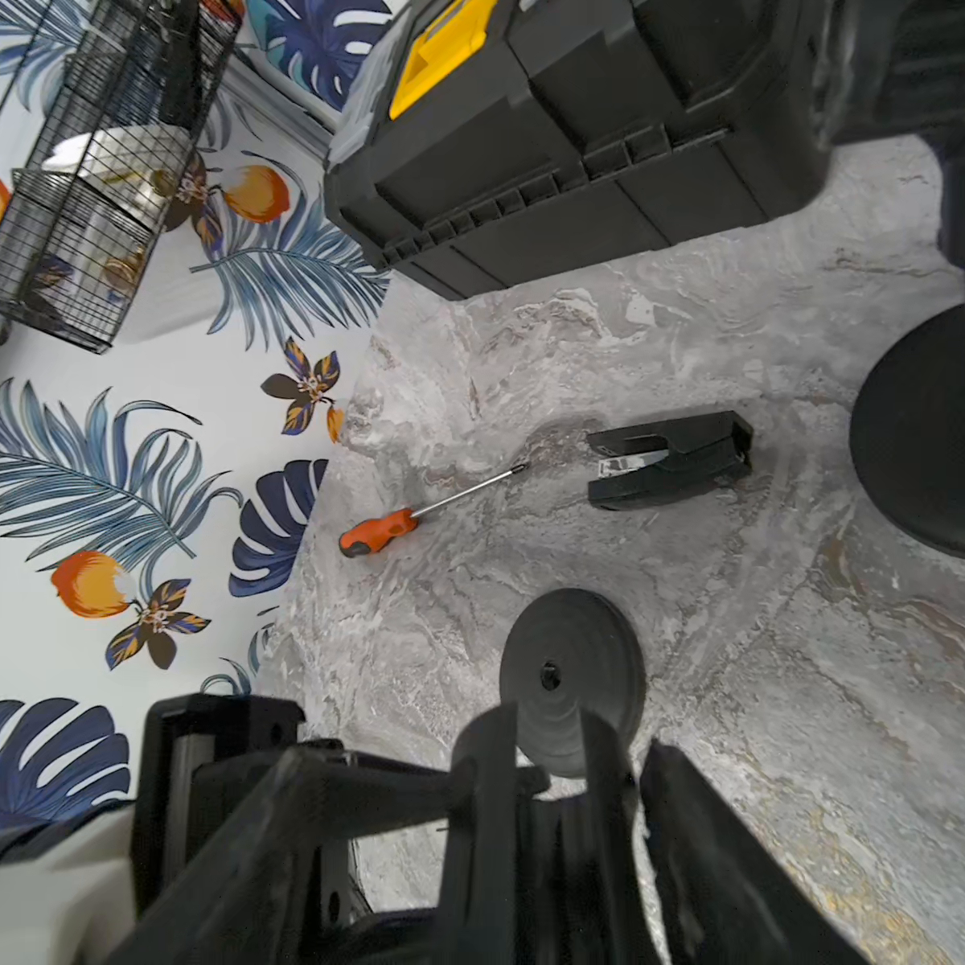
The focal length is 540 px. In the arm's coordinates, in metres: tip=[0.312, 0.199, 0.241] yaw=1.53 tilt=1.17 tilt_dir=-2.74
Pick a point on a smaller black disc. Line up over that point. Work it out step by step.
Smaller black disc: at (572, 669)
Spot straight below the gripper: (861, 797)
Error right in the image: about -0.138 m
Error up in the image: about 0.065 m
Image right, in the arm's axes = (cos(yaw), sin(yaw)) = (cos(1.53), sin(1.53)) = (0.041, 0.999)
Image up, in the arm's axes = (-sin(yaw), cos(yaw)) = (-0.999, 0.041)
Move = error right * image right + error up * image up = -0.138 * (0.041, 0.999) + 0.065 * (-0.999, 0.041) = (-0.071, -0.135) m
New position = tip + move = (0.312, 0.199) + (-0.071, -0.135) = (0.241, 0.064) m
Length of the move = sqrt((-0.071)^2 + (-0.135)^2) = 0.153 m
Lined up before the move (within 0.02 m)? 0.153 >= 0.02, so no
